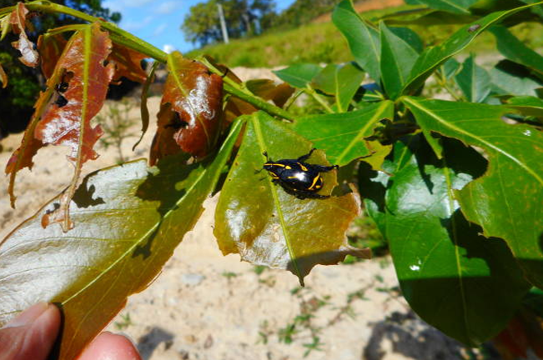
### Grasp planning: width of the green leaf located at column 447, row 246, in m? No need to be exact. Answer in JSON.
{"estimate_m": 0.04}

### Which object, the beetle's black shell or the brown withered leaf located at column 77, row 107, has the longer longest side? Answer in JSON.
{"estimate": "brown withered leaf"}

### To grasp the beetle's black shell, what opening width is needed, in m? No need to be exact. Answer in JSON.
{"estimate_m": 0.01}

